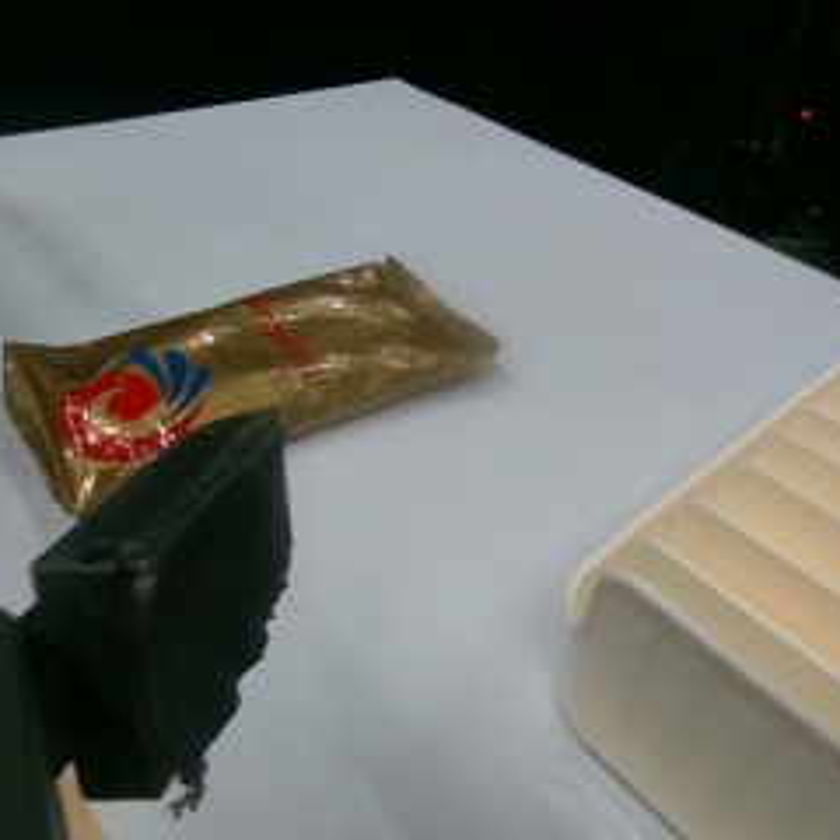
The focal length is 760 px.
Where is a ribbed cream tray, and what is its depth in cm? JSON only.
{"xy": [757, 701], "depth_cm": 15.8}
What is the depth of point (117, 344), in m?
0.327
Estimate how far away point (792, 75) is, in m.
1.888
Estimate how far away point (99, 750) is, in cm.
6.9
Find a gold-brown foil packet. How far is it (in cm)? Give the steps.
Position in the image: (344, 341)
Edges: (21, 437), (430, 290)
Size in the image = sqrt((430 - 21)**2 + (437 - 290)**2) = 435 px
Actual size ~ 19.2 cm
Depth = focal length * actual size / size in the image = 760 * 19.2 / 435 = 33.5 cm
